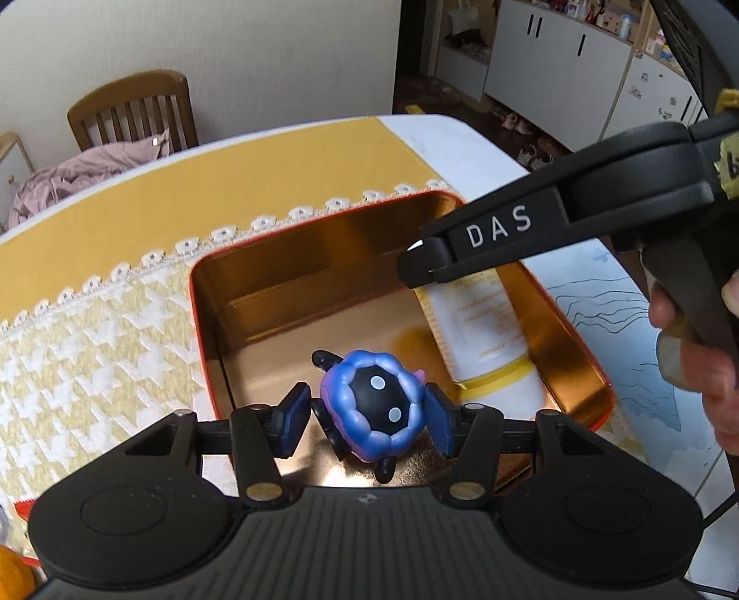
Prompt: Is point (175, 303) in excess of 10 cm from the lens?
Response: Yes.

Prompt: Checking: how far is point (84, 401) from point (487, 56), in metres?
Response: Around 2.772 m.

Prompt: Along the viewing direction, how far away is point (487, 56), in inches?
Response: Around 74.7 in.

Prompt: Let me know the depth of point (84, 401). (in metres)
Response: Around 0.185 m.

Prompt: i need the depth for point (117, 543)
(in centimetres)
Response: Around 3.6 cm.

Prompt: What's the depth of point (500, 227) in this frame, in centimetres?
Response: Around 8.3 cm.

